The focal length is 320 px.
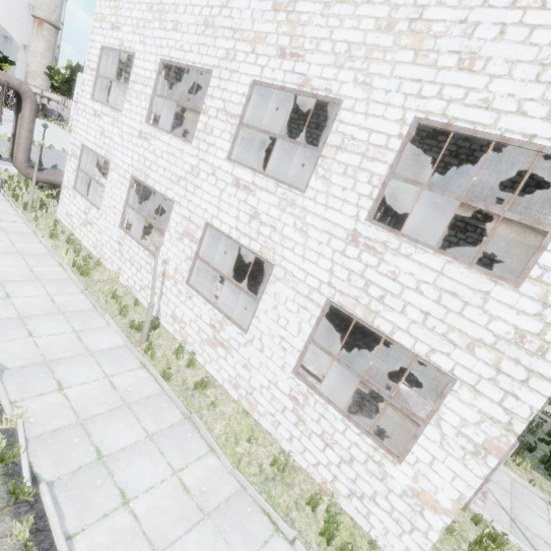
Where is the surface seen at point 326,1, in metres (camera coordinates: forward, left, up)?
(7.14, -1.12, 6.07)

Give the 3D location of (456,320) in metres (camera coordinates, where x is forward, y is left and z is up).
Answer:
(5.82, -3.21, -0.79)

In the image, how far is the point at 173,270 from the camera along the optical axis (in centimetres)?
1054

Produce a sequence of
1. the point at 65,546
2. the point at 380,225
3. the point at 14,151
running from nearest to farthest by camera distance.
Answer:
the point at 65,546 → the point at 380,225 → the point at 14,151

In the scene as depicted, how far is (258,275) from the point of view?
1743 centimetres

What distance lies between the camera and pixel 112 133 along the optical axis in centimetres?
1262

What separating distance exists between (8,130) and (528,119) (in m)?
40.0

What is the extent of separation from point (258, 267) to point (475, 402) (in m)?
14.8

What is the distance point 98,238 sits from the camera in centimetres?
1340

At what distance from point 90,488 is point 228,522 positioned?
8.24 feet

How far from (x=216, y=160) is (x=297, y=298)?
4.68 m

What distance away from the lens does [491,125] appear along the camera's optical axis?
5.43 metres

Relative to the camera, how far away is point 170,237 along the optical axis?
1057 cm

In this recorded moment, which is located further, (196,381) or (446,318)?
(196,381)

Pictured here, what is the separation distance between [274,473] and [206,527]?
6.48 feet

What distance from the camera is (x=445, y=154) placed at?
46.3ft

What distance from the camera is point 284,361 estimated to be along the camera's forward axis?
802cm

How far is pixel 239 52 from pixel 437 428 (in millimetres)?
9997

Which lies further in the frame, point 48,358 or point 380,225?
point 48,358

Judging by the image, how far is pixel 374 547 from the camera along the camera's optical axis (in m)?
6.55

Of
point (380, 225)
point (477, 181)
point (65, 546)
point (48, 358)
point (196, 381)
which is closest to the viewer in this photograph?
point (65, 546)

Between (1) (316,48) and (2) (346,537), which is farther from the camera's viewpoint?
(1) (316,48)

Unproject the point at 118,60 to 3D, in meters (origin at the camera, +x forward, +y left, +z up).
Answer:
(14.40, 7.07, 9.67)
